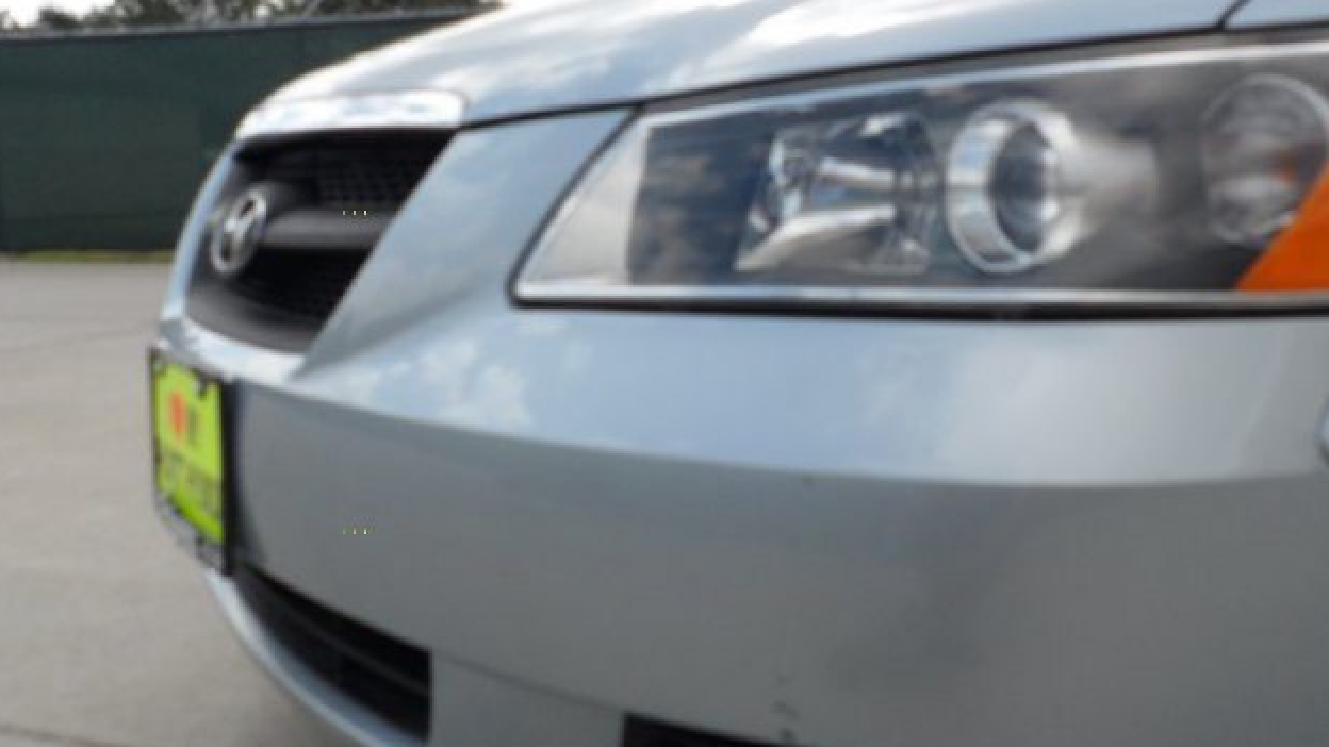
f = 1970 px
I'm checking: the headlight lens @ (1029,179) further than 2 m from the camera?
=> no
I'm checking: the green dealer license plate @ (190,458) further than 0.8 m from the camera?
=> yes
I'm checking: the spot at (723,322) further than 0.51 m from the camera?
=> yes
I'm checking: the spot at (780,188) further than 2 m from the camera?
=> no
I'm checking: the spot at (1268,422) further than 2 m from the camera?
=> no
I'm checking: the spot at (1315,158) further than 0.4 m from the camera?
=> yes
